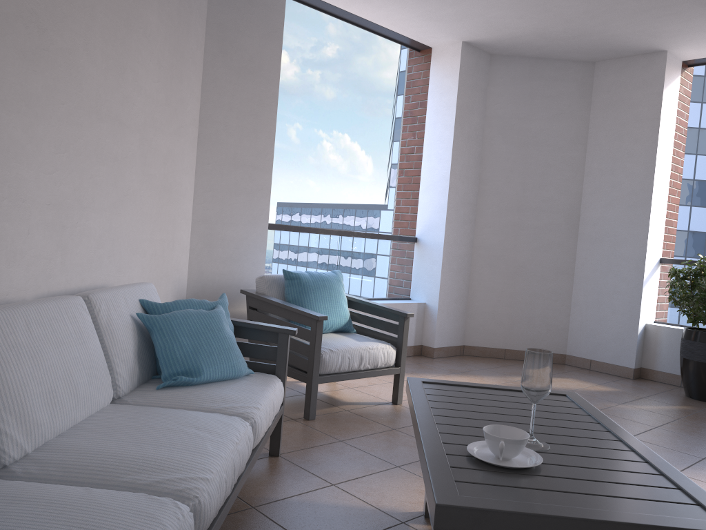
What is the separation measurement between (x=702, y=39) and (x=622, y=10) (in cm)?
96

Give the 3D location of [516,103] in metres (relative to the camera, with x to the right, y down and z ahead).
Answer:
(1.57, -1.55, 5.85)

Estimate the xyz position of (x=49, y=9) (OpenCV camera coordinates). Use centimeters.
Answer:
(-103, -87, 208)

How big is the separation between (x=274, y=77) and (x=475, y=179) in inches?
95.2

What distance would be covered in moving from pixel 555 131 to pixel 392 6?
2046 mm

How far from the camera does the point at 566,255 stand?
5881 mm

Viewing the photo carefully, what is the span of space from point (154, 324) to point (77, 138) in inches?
30.5

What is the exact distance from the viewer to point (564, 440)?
189cm

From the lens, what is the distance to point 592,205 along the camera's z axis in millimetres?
5777

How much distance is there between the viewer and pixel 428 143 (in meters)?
5.78

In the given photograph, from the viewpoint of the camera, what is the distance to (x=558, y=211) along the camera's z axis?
19.3ft

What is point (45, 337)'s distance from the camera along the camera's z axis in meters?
1.79

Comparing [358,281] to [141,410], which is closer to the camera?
[141,410]

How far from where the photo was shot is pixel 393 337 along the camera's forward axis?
4.01 meters

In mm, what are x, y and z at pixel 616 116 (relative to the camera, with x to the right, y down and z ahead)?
(2430, -1363, 5634)

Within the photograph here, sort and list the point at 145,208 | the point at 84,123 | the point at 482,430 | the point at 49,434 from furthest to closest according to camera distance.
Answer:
the point at 145,208, the point at 84,123, the point at 482,430, the point at 49,434

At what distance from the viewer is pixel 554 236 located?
5877mm

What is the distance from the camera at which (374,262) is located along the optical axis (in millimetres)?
5512

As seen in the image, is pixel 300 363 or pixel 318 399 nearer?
pixel 300 363

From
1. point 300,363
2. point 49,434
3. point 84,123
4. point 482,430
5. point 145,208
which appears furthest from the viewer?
point 300,363

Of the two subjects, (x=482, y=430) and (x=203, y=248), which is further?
(x=203, y=248)

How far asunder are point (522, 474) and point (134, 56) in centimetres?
241

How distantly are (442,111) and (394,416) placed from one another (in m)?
3.13
